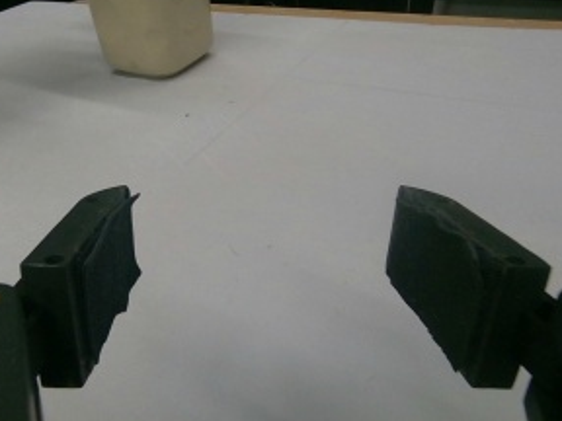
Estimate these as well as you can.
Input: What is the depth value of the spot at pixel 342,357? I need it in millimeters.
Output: approx. 151 millimeters
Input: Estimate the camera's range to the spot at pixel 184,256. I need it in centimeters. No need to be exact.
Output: approx. 19 centimeters
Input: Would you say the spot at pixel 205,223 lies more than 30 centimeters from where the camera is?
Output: no
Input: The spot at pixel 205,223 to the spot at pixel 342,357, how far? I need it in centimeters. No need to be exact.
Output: approx. 9 centimeters
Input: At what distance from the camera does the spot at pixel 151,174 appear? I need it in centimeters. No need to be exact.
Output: approx. 24 centimeters
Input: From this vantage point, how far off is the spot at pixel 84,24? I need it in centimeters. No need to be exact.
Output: approx. 48 centimeters
